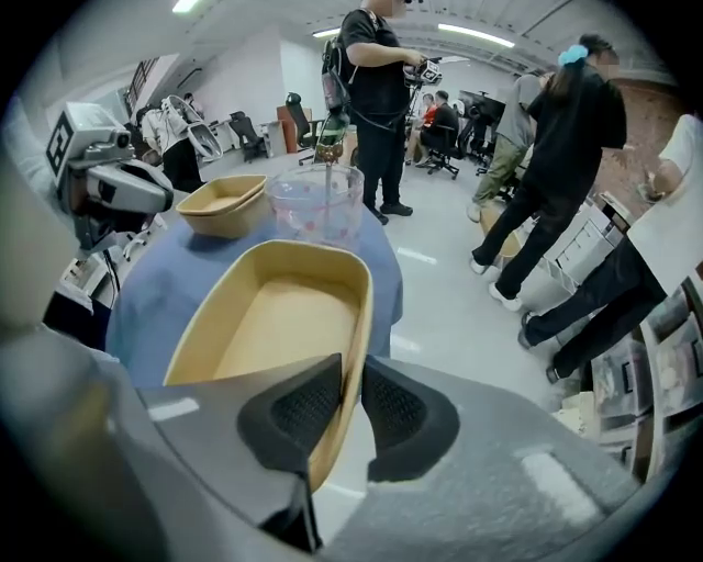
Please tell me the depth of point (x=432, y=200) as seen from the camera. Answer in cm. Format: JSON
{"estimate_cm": 166.6}
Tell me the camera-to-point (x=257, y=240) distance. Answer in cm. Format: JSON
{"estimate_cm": 22.9}
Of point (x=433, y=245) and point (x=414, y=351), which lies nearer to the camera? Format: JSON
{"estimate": "point (x=414, y=351)"}
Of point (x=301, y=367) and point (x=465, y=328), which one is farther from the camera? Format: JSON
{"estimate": "point (x=465, y=328)"}
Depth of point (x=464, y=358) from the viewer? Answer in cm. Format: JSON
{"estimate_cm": 70.3}
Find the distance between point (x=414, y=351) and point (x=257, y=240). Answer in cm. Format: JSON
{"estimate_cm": 80.0}
